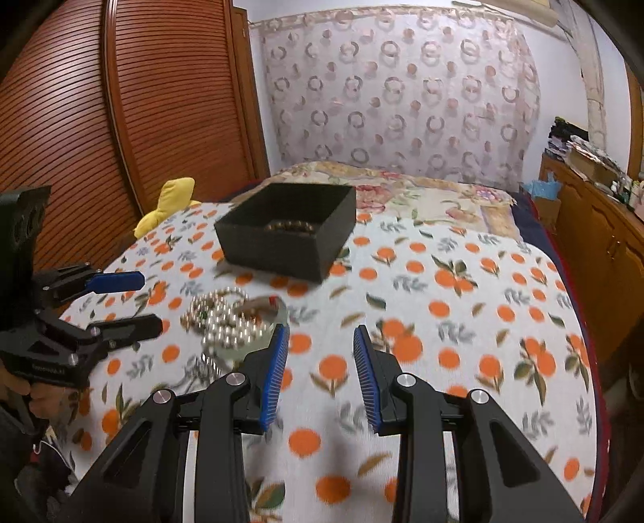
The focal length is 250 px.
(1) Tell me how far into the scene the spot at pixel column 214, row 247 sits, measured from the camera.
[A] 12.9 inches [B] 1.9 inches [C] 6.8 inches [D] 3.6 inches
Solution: A
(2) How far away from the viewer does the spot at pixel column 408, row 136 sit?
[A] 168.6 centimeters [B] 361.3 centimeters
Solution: A
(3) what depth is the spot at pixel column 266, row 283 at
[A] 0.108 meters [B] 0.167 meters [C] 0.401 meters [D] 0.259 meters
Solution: D
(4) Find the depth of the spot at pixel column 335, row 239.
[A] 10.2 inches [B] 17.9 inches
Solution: A
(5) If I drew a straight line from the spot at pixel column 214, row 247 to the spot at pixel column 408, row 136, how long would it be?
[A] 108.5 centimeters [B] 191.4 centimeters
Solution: B
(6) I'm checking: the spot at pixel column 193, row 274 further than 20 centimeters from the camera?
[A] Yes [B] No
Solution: A
